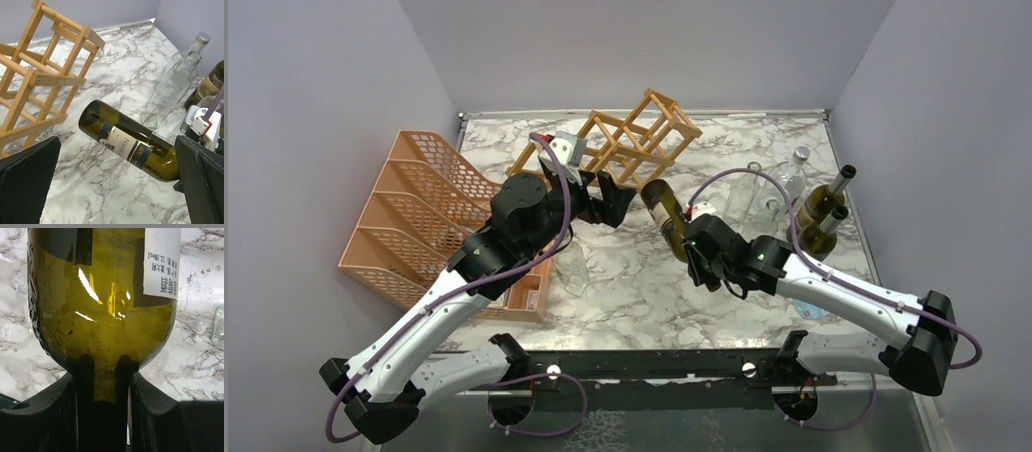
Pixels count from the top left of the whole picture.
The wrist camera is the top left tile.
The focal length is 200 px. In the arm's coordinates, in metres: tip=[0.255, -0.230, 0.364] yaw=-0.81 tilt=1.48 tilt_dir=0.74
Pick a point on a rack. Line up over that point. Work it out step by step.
Rack: pixel (6, 88)
Spot straight below the gripper: (77, 214)
Offset right in the picture: about -0.186 m
Offset up in the picture: about 0.220 m
Picture right, in the arm's axes = (cos(yaw), sin(yaw)) = (cos(-0.81), sin(-0.81)) = (0.689, -0.724)
Picture up, in the arm's axes = (-sin(yaw), cos(yaw)) = (0.724, 0.689)
Move = offset right * picture right + offset up * picture up = -0.186 * (0.689, -0.724) + 0.220 * (0.724, 0.689) = (0.031, 0.286) m
New position = tip + move = (0.255, -0.230) + (0.031, 0.286) = (0.286, 0.056) m
Distance to move = sqrt(0.031^2 + 0.286^2) = 0.288 m
Lined up to begin with (within 0.02 m)? 0.288 >= 0.02, so no
